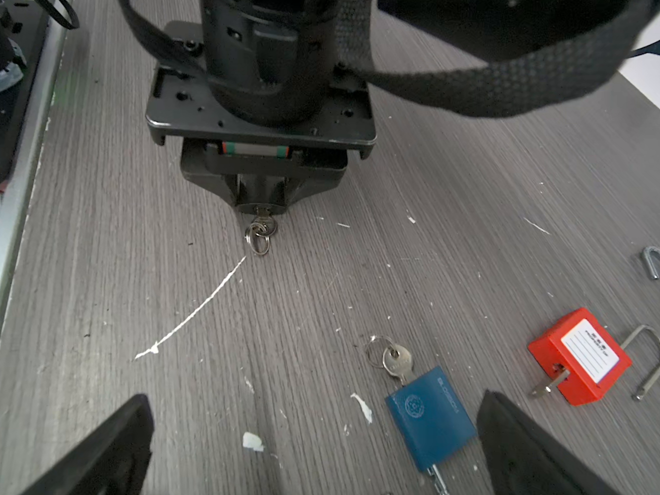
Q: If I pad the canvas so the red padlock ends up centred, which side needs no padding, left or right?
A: left
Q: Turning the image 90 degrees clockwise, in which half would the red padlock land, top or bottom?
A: bottom
